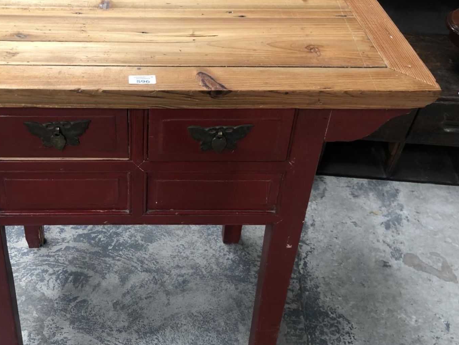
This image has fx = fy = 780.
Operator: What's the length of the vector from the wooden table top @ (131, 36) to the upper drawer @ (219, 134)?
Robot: Best guess: 23 centimetres.
